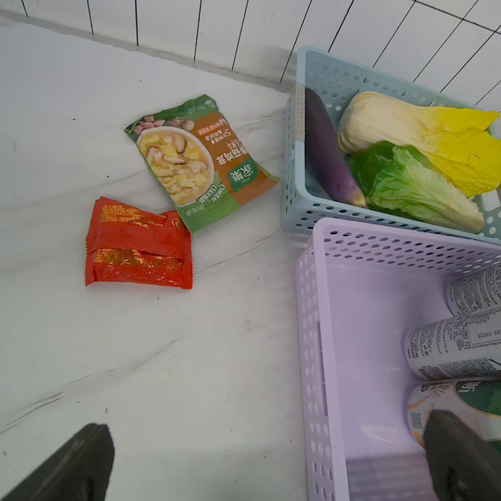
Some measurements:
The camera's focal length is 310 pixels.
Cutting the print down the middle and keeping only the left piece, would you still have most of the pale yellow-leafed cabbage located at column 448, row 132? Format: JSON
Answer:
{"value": "no"}
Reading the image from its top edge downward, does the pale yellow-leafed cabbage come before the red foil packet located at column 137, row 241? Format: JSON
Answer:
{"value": "yes"}
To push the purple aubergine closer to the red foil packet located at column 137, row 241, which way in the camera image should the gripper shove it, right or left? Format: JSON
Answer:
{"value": "left"}
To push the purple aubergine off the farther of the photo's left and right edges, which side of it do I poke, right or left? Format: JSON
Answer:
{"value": "right"}
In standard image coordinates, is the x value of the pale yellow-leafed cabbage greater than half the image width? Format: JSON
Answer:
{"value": "yes"}
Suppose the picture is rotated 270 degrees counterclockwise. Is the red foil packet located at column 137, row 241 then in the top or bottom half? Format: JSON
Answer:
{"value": "top"}
